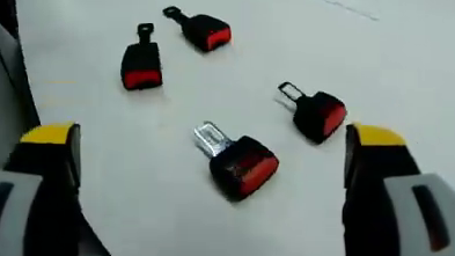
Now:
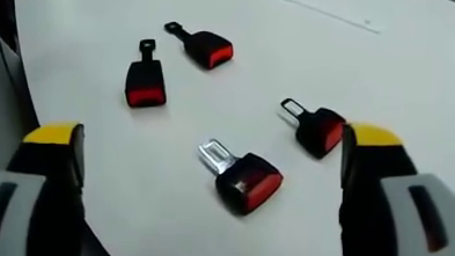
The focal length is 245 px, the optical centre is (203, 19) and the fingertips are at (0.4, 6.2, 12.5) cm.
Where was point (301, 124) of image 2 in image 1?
[299, 108]
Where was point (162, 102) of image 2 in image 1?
[159, 84]
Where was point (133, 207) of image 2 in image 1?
[130, 195]
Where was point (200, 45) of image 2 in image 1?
[198, 28]
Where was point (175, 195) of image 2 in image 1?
[171, 180]
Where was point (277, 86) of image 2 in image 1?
[276, 69]
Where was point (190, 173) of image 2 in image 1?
[184, 156]
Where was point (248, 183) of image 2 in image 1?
[243, 167]
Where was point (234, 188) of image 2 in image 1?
[228, 172]
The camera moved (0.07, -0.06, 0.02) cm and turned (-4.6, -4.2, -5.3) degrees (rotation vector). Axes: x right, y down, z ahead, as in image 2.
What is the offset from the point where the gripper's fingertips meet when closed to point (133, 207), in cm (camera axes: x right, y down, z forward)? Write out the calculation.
Match in image 1: (130, 195)
Lens distortion: too large to triangulate
Estimated depth ≈ 16.8 cm
Right of the camera ≈ -6.4 cm
Down from the camera ≈ 17.3 cm
From the fingertips = (right, down, depth) - fingertips = (-6.4, 17.3, 16.8) - (0.4, 6.2, 12.5) = (-6.8, 11.1, 4.3) cm
Between the fingers? no
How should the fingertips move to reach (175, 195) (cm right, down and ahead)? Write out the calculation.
Match in image 1: (171, 180)
Lens distortion: too large to triangulate
Estimated depth ≈ 18.4 cm
Right of the camera ≈ -2.6 cm
Down from the camera ≈ 16.4 cm
From the fingertips = (right, down, depth) - fingertips = (-2.6, 16.4, 18.4) - (0.4, 6.2, 12.5) = (-3.0, 10.2, 5.9) cm
Between the fingers? no
